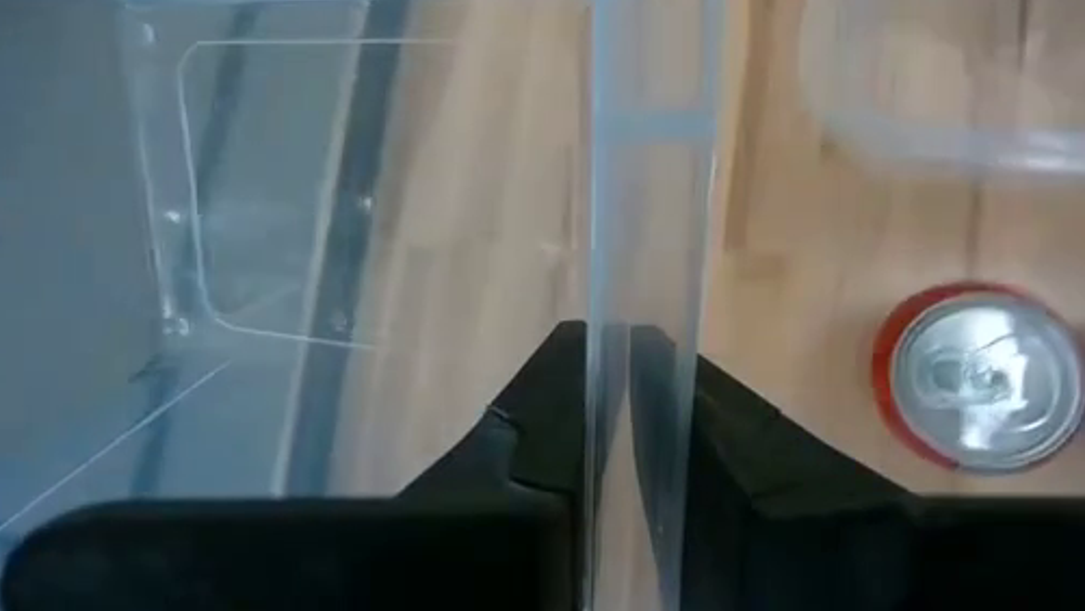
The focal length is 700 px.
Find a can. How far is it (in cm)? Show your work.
Location: (979, 375)
Edges: (979, 282), (979, 471)
Apparent span = 471 - 282 = 189 px
True span ~ 5.9 cm
Depth = focal length * true span / apparent span = 700 * 5.9 / 189 = 21.9 cm
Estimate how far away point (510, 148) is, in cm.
43.3
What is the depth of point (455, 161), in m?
0.446
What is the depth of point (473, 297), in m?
0.430
